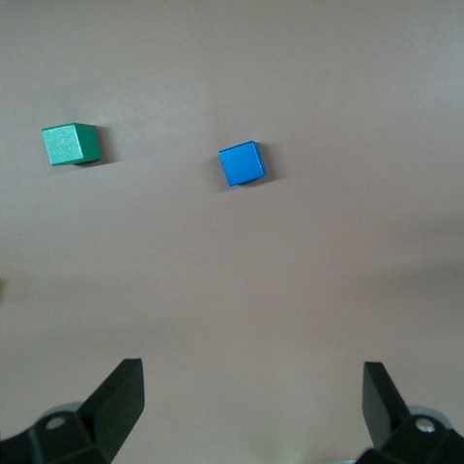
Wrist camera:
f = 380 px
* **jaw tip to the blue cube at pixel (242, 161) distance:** 368 mm
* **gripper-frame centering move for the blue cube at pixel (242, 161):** left: 38 mm, up: 115 mm
